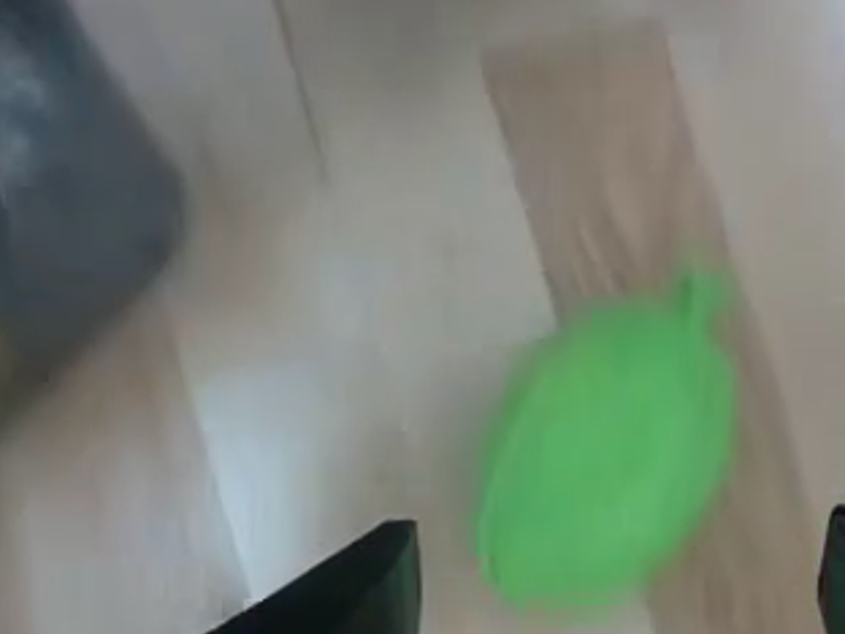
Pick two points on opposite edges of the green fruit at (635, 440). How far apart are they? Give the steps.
Real span ~ 4.6 cm
Edges: (492, 422), (729, 453)
Apparent span = sqrt((729 - 492)**2 + (453 - 422)**2) = 239 px
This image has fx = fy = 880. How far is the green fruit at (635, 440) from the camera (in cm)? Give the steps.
Depth = focal length * real span / apparent span = 880 * 4.6 / 239 = 16.9 cm
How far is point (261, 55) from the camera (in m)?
0.21
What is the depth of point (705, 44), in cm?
21.7
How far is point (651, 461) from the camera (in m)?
0.16
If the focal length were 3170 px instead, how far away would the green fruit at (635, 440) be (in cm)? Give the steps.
Depth = focal length * real span / apparent span = 3170 * 4.6 / 239 = 61.0 cm
